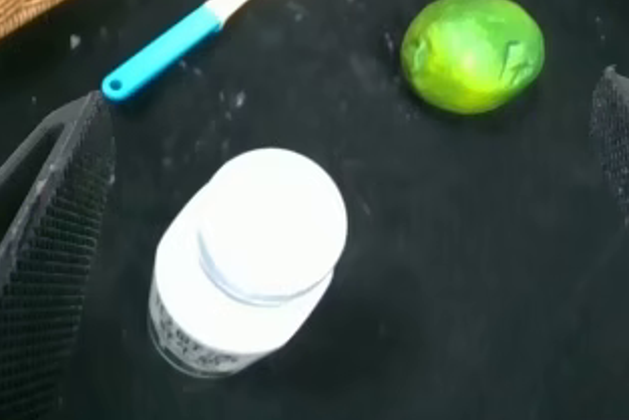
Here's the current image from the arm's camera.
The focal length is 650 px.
Question: To move the view from the white bottle at (256, 238) over to the lime, should the camera pan right or left?
Answer: Right

Question: If I poke the left side of the white bottle at (256, 238), as seen in the image, does it move closer to the lime?
Answer: Yes

Question: When rendering a z-buffer whose values increase with distance from the camera, which has the larger value, the white bottle at (256, 238) or the lime?
Answer: The lime

Question: Which fits the blank to make this false, farther from or closer to: 'the white bottle at (256, 238) is ___ the camera than the lime'?
Answer: Farther from

